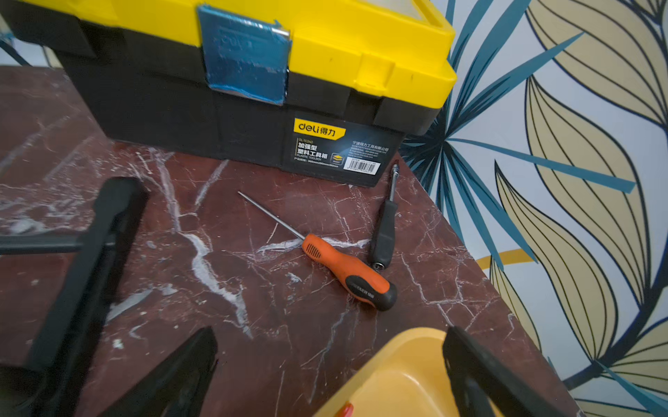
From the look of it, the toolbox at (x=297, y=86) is 20.3 centimetres from the camera.
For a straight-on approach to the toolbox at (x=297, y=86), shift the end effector 2.8 centimetres to the left and 8.4 centimetres up.
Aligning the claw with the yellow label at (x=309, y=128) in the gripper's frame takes 2.2 centimetres to the left and 4.6 centimetres up.
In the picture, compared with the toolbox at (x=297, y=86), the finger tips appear lower.
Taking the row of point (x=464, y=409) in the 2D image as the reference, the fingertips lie above it.
